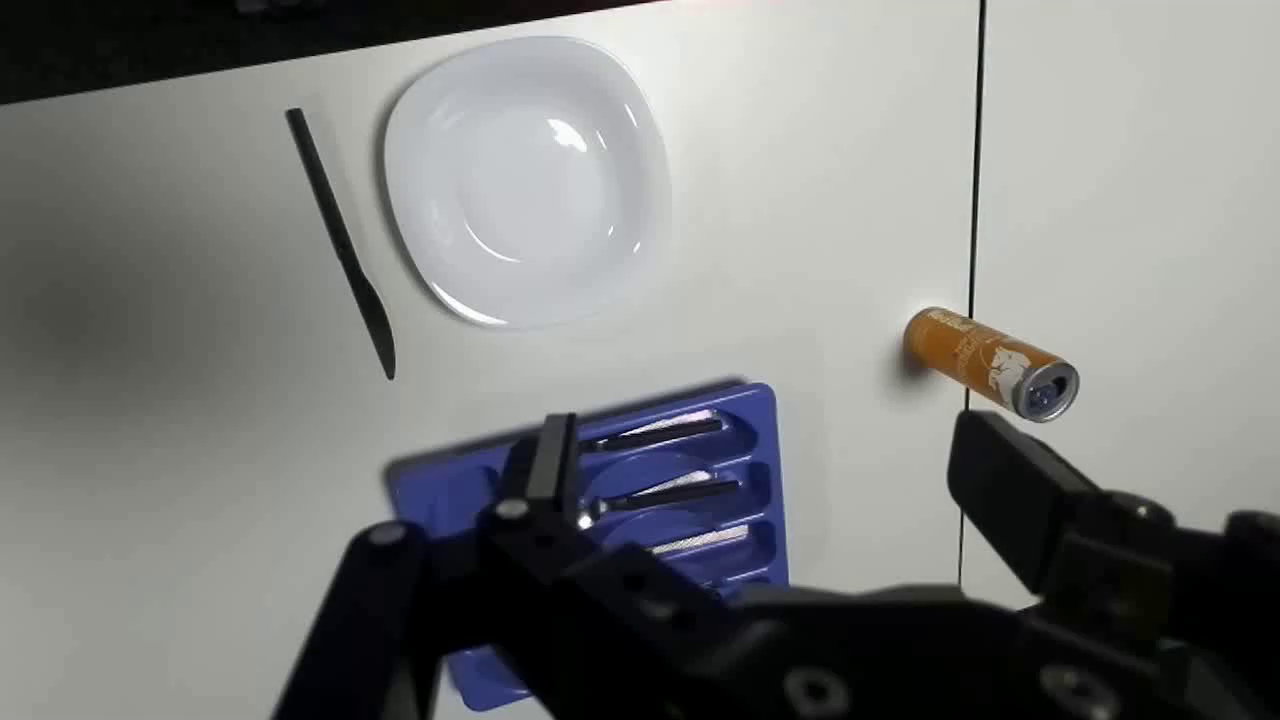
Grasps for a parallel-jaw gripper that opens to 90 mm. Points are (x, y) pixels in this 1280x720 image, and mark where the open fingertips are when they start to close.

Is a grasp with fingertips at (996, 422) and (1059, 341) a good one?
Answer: Yes

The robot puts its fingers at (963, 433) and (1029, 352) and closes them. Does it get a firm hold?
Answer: No

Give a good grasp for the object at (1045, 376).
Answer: [[993, 415], [1043, 337]]

